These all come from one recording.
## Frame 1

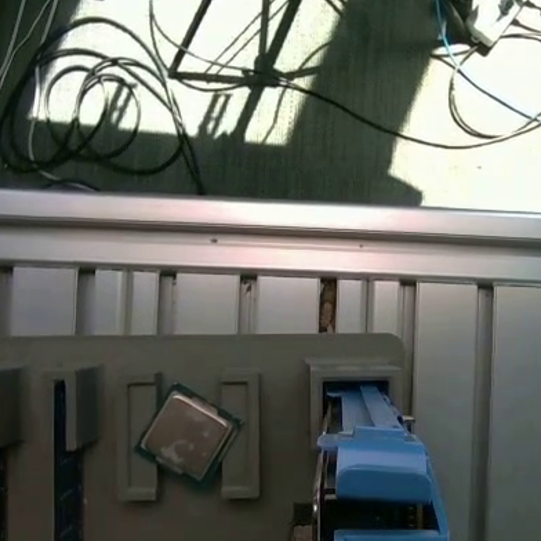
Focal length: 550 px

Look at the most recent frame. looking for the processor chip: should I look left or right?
left
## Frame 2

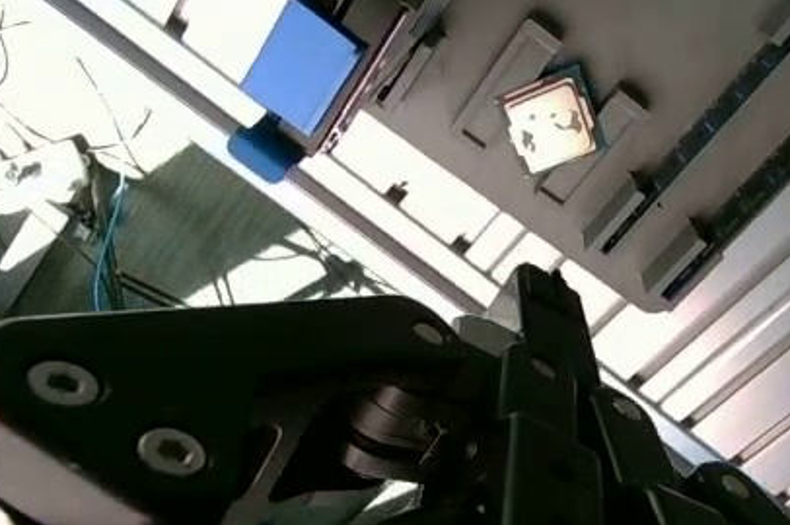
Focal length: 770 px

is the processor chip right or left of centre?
right
